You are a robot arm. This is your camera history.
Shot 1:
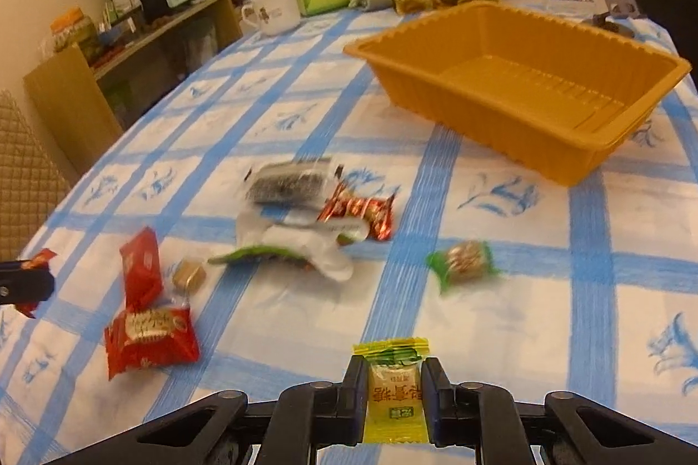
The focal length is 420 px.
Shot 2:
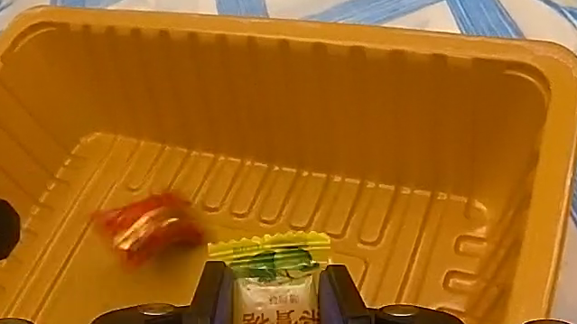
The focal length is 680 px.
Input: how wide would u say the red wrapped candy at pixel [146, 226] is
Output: It's about 25 mm across.
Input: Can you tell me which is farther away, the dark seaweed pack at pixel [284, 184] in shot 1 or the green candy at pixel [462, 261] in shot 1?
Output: My answer is the dark seaweed pack.
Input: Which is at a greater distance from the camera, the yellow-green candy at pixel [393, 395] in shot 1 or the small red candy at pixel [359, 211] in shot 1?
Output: Probably the small red candy.
